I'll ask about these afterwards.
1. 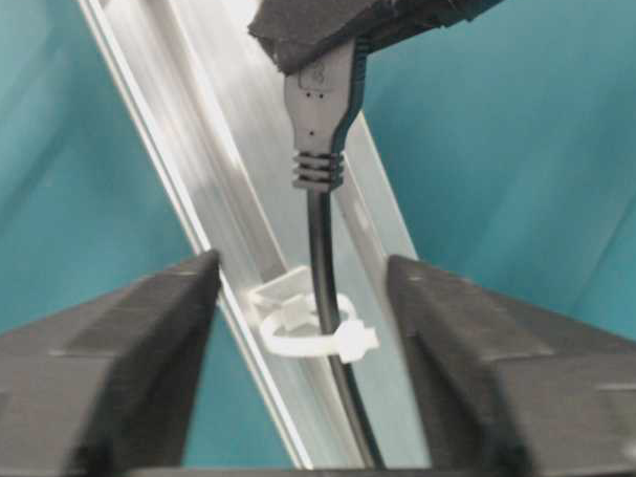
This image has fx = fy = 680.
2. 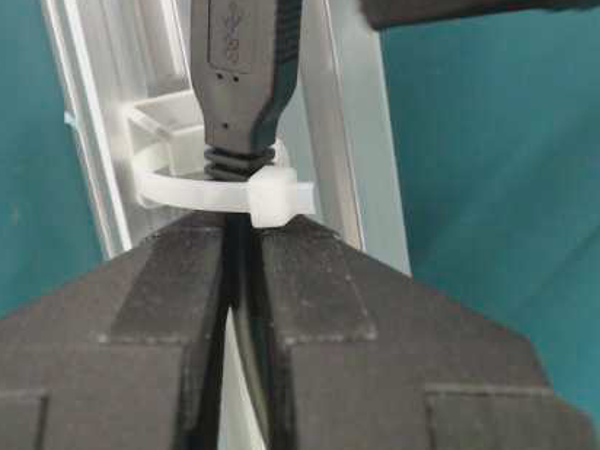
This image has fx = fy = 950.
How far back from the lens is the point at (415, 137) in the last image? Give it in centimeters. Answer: 23 centimetres
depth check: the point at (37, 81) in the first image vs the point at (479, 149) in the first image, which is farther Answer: the point at (479, 149) in the first image
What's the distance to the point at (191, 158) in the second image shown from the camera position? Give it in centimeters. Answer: 17 centimetres
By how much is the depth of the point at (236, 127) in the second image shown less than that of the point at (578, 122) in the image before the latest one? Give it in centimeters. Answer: 12 centimetres
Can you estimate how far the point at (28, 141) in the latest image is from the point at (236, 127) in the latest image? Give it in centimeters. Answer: 6 centimetres
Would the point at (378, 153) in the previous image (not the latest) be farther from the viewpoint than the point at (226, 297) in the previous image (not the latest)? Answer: yep
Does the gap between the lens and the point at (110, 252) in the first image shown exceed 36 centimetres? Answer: nope
